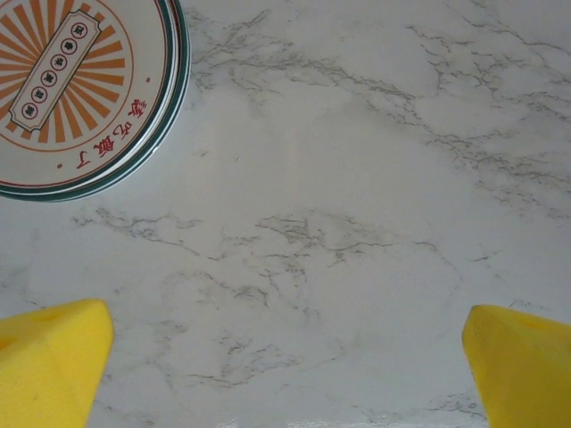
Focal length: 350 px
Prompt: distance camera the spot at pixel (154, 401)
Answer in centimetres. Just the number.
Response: 25.7

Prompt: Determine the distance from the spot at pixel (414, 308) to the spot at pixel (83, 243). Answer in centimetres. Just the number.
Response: 25.1

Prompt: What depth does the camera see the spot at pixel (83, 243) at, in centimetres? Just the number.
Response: 26.1

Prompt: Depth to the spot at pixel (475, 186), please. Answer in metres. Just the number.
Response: 0.255

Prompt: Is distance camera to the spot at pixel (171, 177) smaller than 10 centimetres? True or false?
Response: false

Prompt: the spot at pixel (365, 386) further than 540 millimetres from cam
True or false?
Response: false

